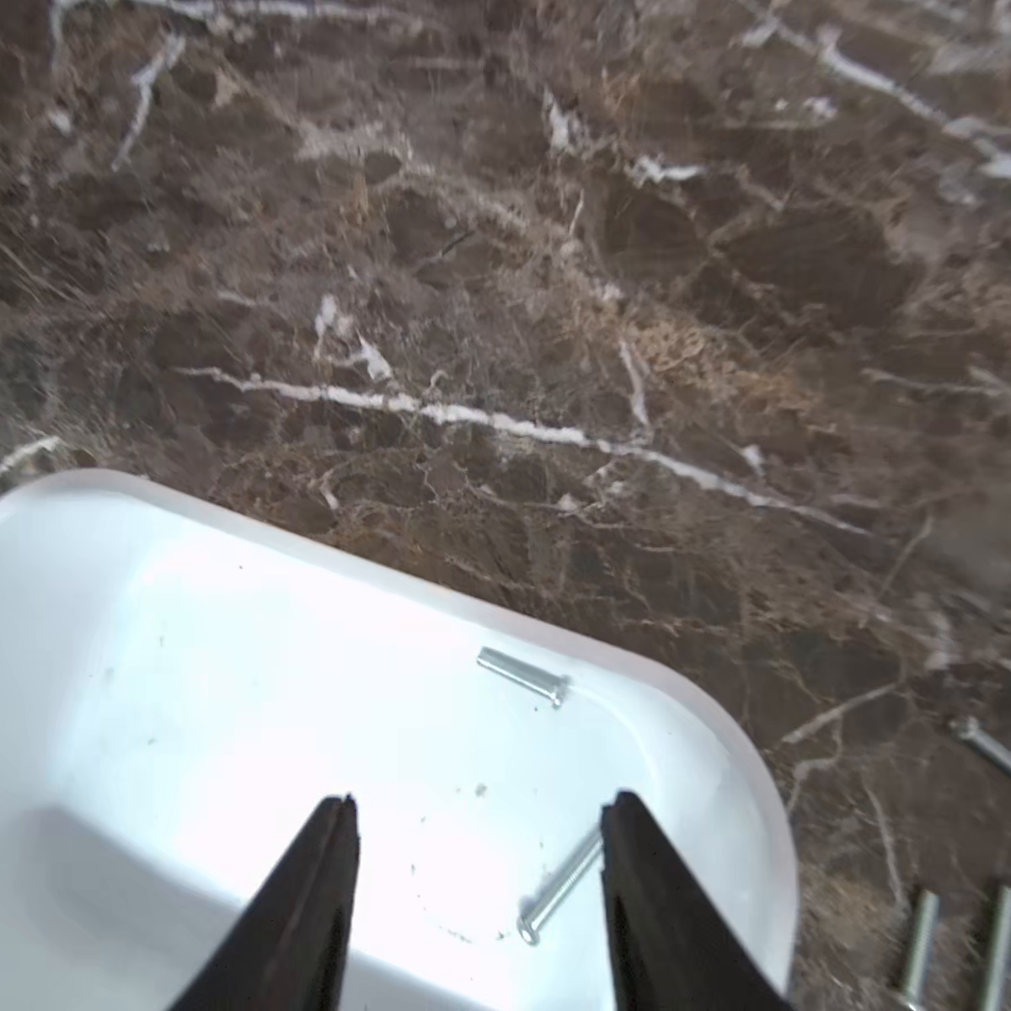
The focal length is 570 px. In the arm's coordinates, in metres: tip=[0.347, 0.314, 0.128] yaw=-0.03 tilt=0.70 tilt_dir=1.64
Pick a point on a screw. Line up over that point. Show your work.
Screw: at (963, 728)
Spot straight below the gripper: (500, 735)
Gap right in the image ≈ 0.160 m
Gap up in the image ≈ 0.005 m
Image right, in the arm's axes = (cos(yaw), sin(yaw)) = (cos(-0.03), sin(-0.03)) = (1.000, -0.030)
Image up, in the arm's axes = (-sin(yaw), cos(yaw)) = (0.030, 1.000)
Move = gap right × image right + gap up × image up = 0.160 × (1.000, -0.030) + 0.005 × (0.030, 1.000) = (0.160, 0.000) m
Goal = tip + move = (0.347, 0.314) + (0.160, 0.000) = (0.507, 0.314) m
Distance to move = √(0.160² + 0.000²) = 0.160 m
Lined up before the move (within 0.02 m)? 0.160 ≥ 0.02, so no
